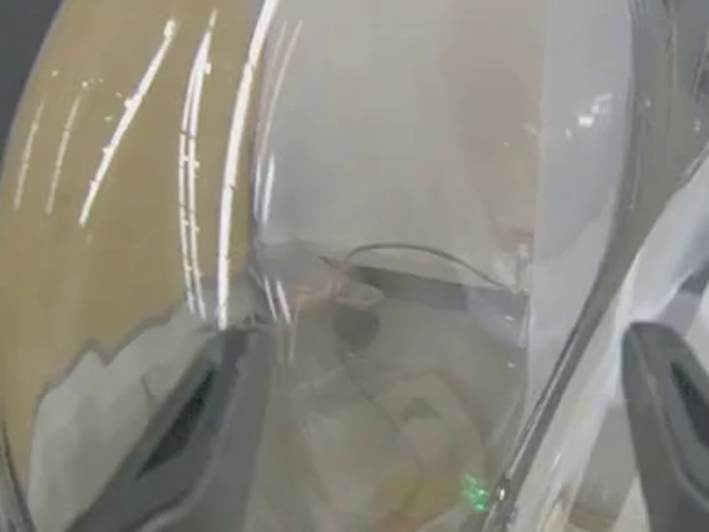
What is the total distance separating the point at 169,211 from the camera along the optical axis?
0.179 m

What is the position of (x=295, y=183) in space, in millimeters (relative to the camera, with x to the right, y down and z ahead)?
(-12, -16, 181)

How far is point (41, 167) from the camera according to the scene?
0.180 metres

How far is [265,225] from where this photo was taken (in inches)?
7.06

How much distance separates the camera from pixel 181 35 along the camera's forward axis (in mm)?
180

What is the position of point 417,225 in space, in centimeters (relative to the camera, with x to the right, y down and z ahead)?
(1.3, -0.8, 18.9)

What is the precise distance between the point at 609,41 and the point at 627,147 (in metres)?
0.025

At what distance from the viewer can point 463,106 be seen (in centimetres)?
19.3

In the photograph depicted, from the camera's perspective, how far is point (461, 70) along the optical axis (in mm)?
193

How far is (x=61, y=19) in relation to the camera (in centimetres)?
17.9

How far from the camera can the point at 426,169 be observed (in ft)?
0.625

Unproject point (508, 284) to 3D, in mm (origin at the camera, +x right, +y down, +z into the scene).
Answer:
(34, 4, 196)

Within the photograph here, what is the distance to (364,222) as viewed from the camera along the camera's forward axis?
0.186m
